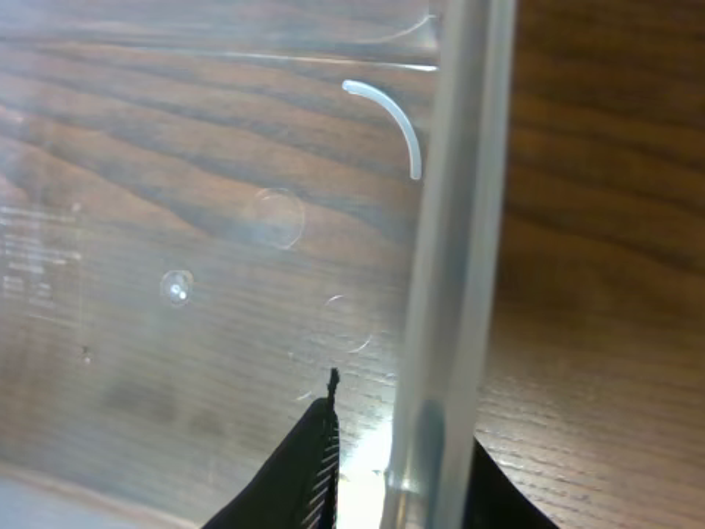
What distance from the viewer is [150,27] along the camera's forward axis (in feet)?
0.560

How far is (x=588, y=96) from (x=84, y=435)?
0.658ft

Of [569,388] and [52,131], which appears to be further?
[52,131]

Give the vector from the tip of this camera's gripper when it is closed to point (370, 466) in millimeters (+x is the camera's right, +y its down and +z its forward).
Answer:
(1, 27, 50)

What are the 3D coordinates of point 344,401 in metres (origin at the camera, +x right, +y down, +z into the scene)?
(-0.002, 0.043, 0.148)

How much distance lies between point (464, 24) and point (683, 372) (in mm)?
116

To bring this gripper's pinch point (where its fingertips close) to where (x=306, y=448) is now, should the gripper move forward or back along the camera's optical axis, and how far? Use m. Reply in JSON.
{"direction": "back", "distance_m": 0.023}

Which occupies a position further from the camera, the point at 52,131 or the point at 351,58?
the point at 52,131

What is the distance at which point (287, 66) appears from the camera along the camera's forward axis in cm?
15.6

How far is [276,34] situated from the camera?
0.157 metres

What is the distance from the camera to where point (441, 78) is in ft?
0.465

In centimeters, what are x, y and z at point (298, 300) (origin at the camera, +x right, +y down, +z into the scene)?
(-1.7, 1.1, 15.3)

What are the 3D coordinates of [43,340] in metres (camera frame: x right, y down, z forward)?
(-0.114, 0.028, 0.181)

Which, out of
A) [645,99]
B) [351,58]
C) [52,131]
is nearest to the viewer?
[645,99]

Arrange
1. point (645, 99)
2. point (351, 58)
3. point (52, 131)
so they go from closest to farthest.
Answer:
point (645, 99) → point (351, 58) → point (52, 131)

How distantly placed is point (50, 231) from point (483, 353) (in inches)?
6.33

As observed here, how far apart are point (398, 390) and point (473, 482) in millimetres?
83

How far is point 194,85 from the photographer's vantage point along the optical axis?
16.5cm

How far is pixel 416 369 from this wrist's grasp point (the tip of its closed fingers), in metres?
0.050

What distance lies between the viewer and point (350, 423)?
0.485ft

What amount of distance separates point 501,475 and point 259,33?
0.496 ft

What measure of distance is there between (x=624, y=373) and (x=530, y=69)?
9.0 centimetres

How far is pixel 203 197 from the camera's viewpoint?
163mm

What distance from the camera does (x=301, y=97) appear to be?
15.4cm

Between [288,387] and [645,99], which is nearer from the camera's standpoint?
[645,99]

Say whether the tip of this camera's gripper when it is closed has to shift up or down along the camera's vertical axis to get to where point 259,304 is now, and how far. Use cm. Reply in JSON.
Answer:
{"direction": "up", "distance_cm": 2.1}

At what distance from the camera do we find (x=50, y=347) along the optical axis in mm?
180
